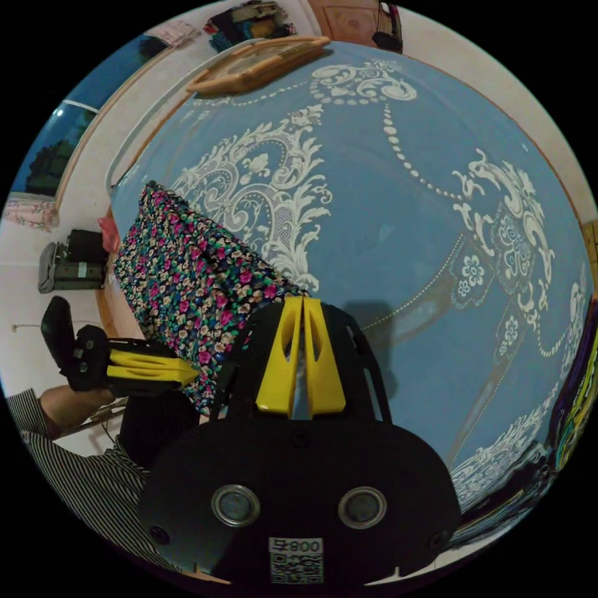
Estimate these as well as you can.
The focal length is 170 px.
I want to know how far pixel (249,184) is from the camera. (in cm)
33.7
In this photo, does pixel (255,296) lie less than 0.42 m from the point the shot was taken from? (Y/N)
Y
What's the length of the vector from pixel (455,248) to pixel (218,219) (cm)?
50.4
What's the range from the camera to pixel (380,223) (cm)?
27.4
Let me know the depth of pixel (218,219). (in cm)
36.0
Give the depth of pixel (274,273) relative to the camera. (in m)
0.316
